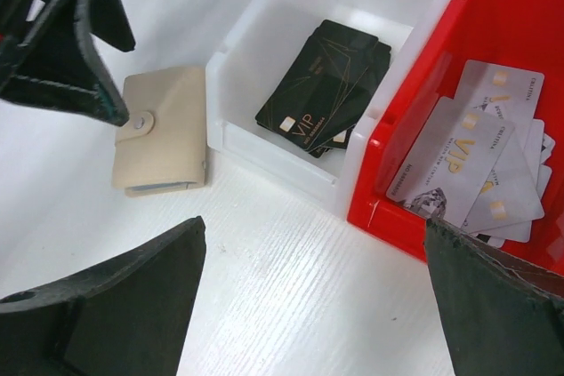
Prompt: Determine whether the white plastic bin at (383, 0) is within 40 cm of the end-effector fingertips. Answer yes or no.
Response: Yes.

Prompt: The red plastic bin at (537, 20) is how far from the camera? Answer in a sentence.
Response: Looking through the camera, the red plastic bin at (537, 20) is about 23.9 cm away.

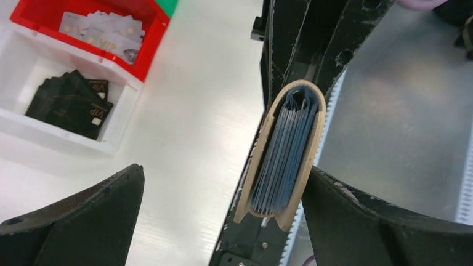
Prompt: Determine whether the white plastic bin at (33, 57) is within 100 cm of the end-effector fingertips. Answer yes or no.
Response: Yes.

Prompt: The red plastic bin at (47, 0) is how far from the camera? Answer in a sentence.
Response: Looking through the camera, the red plastic bin at (47, 0) is about 38.5 cm away.

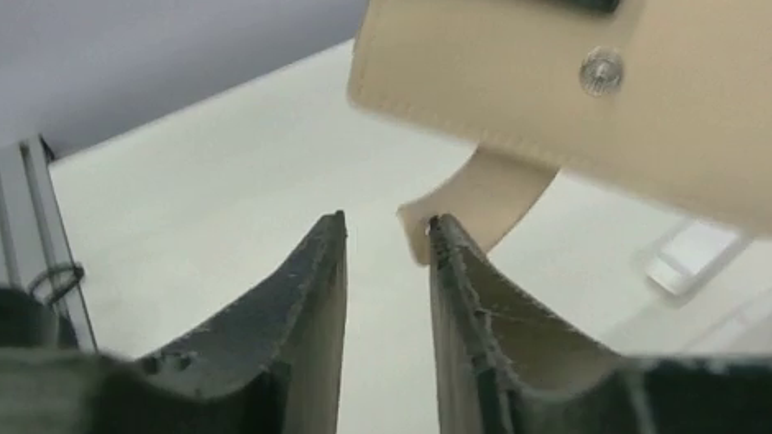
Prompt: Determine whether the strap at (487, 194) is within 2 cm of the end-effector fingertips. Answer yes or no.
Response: No.

